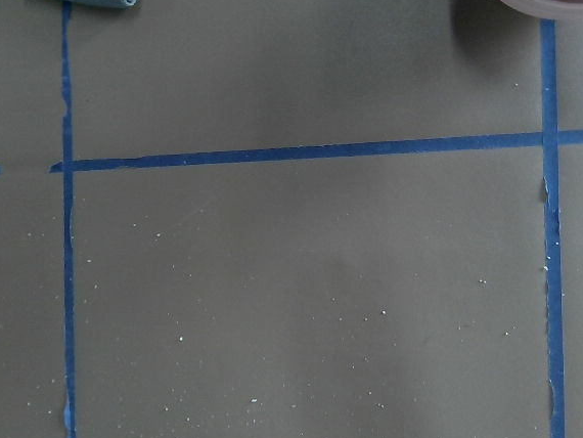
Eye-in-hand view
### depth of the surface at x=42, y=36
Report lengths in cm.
43.7 centimetres

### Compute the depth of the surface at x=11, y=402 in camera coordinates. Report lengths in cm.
44.2 centimetres

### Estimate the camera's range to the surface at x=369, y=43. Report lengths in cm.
36.9 centimetres

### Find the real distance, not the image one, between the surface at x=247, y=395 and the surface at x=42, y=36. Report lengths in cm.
36.7 centimetres

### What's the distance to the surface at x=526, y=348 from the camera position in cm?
34.2 centimetres

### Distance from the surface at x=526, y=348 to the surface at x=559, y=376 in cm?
3.0 centimetres

